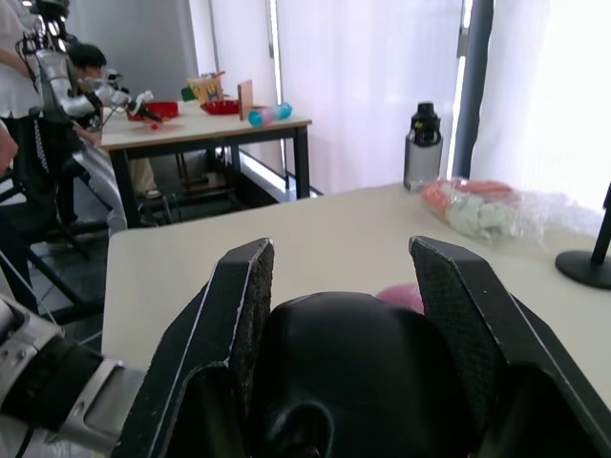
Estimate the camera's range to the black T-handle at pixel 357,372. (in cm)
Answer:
The black T-handle at pixel 357,372 sits 6.5 cm from the camera.
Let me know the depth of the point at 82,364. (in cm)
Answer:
The point at 82,364 sits 28.4 cm from the camera.
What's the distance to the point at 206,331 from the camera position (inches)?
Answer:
Relative to the camera, the point at 206,331 sits at a depth of 2.4 in.
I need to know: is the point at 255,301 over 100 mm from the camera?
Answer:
No.
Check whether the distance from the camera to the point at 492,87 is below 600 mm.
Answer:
No.
